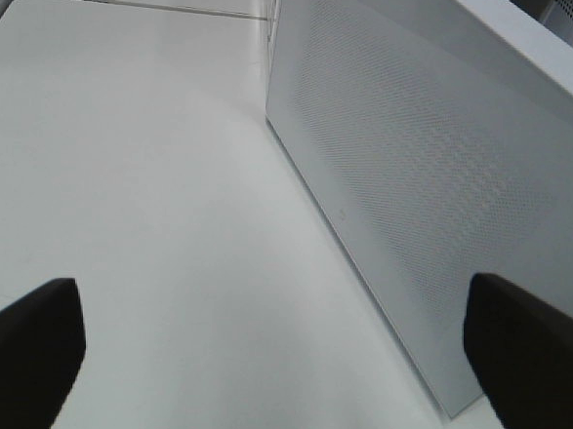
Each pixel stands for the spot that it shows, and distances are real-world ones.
the spot at (x=501, y=162) / the spot at (x=384, y=236) distance ... 5.4 inches.
camera-to-spot at (x=501, y=162) distance ... 10.0 inches.
the spot at (x=164, y=213) ↔ the spot at (x=38, y=405) distance ... 14.1 inches.
